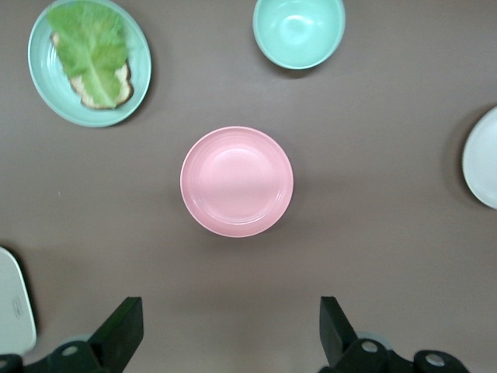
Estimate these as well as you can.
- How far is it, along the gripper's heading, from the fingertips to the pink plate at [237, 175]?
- 38.9cm
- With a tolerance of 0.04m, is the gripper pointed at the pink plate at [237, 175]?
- no
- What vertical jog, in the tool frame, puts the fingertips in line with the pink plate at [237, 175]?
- up by 5.5cm
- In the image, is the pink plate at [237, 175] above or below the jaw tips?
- above
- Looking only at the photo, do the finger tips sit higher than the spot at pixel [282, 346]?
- yes
